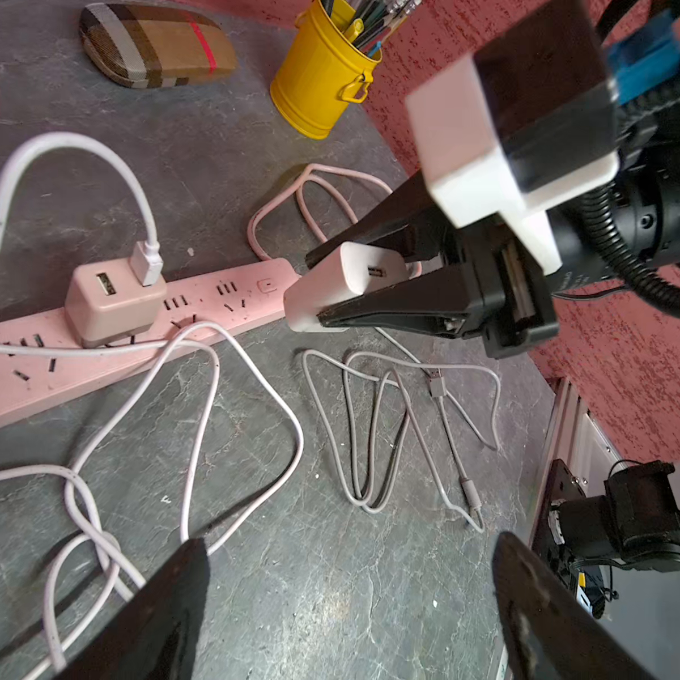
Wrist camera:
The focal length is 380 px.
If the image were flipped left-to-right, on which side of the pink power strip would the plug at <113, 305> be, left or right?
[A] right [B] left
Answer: B
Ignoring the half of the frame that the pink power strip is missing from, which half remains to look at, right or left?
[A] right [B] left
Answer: B
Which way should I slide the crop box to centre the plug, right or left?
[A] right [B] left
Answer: B
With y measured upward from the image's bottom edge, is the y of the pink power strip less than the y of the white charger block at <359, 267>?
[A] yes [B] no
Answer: A
